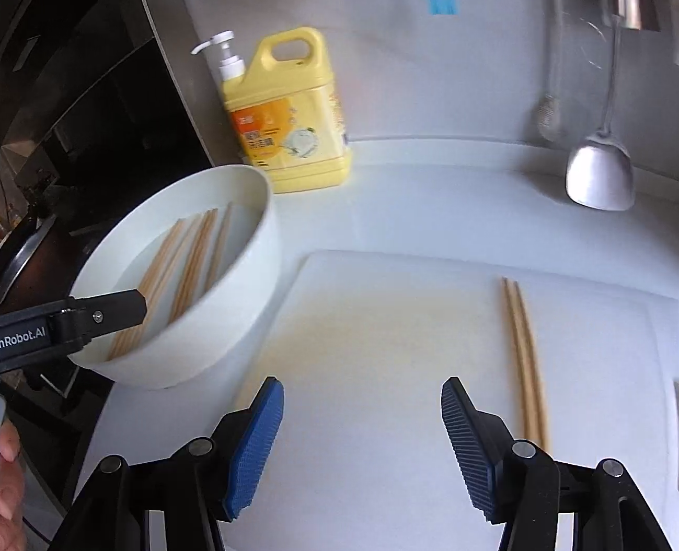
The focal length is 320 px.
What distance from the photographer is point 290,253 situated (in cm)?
34.8

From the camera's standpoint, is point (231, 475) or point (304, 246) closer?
point (231, 475)

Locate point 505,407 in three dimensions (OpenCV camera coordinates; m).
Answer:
(0.108, 0.085, 0.177)

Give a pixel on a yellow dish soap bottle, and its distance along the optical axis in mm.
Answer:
(288, 116), 349 mm

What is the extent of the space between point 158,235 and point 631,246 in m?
0.614

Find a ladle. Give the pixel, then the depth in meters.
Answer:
[598,175], 0.271 meters

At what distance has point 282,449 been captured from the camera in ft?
0.644

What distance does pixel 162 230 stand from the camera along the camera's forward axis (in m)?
0.421

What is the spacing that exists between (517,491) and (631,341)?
0.756 ft

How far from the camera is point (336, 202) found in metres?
0.397

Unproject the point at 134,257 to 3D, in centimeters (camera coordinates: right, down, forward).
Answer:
(-29.9, -3.4, 40.1)

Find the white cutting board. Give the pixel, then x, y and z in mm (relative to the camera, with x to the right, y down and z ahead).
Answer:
(413,424), at (47, 95, 188)

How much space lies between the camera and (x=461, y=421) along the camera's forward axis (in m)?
0.085

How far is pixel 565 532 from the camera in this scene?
10.8cm

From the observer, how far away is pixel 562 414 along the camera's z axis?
0.161 metres

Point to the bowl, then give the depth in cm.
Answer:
(236, 320), 25.4 cm

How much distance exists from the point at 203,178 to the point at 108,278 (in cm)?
19.0

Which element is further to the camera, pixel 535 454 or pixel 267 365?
pixel 267 365

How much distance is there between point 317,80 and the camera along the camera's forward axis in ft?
1.031

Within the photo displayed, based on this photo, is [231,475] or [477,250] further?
[477,250]

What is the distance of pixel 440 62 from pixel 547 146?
17.8cm
